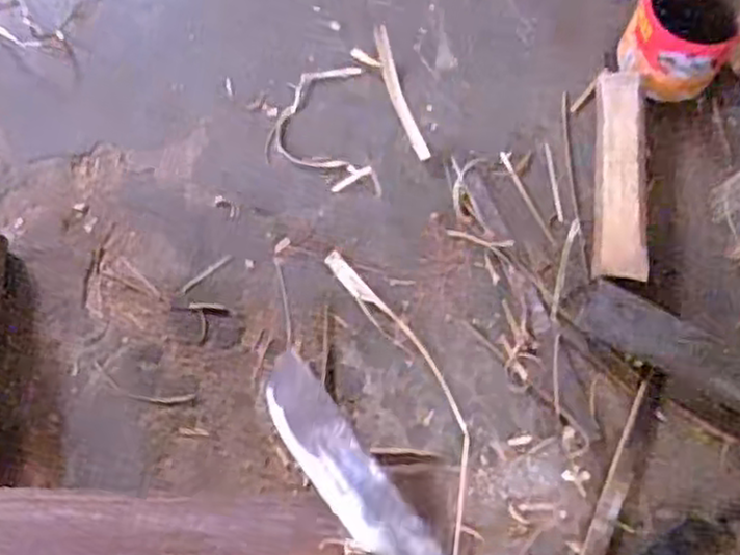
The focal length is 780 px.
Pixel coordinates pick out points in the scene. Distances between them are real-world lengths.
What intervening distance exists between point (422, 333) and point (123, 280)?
0.43m

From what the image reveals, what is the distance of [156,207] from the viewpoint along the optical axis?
45.43 inches

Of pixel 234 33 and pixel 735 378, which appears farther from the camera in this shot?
pixel 234 33

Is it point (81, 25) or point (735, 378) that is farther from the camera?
point (81, 25)

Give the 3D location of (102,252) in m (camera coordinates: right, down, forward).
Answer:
(-0.387, -0.037, 1.133)

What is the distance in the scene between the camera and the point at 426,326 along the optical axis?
1084 millimetres

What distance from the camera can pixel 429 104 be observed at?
1166 mm

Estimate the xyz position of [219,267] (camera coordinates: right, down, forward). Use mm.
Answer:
(-217, -14, 1129)

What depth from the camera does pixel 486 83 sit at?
118.3cm

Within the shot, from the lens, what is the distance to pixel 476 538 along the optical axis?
1.02 meters

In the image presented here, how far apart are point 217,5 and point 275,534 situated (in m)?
0.97

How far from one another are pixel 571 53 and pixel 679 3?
0.17 metres

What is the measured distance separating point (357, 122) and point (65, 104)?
1.464ft

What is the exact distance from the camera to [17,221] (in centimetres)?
114.5

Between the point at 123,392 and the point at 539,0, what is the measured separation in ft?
2.82

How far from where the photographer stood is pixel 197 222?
1.15m

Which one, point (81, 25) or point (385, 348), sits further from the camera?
point (81, 25)

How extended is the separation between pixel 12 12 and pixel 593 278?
978 millimetres

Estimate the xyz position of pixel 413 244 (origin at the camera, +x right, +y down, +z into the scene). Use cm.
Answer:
(6.1, -4.7, 111.6)

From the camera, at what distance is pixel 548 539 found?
1.00m

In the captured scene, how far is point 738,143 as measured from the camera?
1.17 metres
